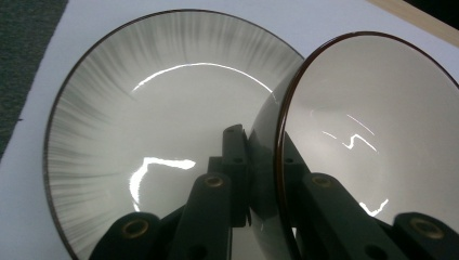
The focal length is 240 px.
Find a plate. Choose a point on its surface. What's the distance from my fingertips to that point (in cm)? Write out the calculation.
Where the fingertips would meet: at (249, 145), depth ≈ 11.4 cm
Plate: at (178, 77), depth ≈ 16.2 cm
Ahead = object depth - fingertip depth = 16.2 - 11.4 = 4.8 cm
Right of the fingertips ≈ -4.5 cm
Down from the fingertips ≈ -4.4 cm
Distance = sqrt(ahead^2 + right^2 + down^2) = sqrt(4.8^2 + (-4.5)^2 + (-4.4)^2) = 7.9 cm
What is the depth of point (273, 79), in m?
0.185
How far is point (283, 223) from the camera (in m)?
0.067
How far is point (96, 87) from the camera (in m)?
0.123
